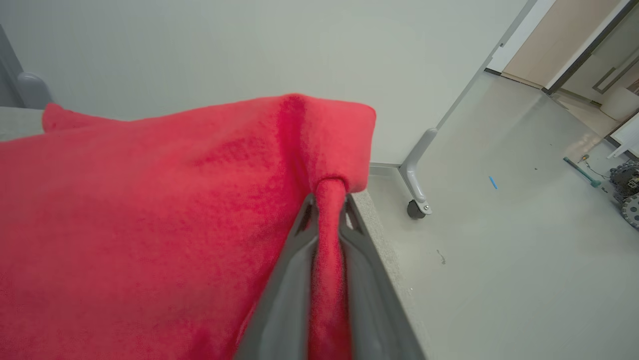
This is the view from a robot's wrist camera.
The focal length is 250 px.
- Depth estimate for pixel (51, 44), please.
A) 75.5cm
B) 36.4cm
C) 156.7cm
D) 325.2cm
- B
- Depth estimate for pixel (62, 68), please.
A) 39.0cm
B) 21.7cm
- A
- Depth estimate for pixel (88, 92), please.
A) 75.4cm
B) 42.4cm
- B
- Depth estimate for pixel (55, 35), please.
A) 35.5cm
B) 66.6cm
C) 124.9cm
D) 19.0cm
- A
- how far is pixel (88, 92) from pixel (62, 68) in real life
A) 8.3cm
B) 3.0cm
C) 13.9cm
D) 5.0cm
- D
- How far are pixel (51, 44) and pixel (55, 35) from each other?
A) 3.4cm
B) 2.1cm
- B
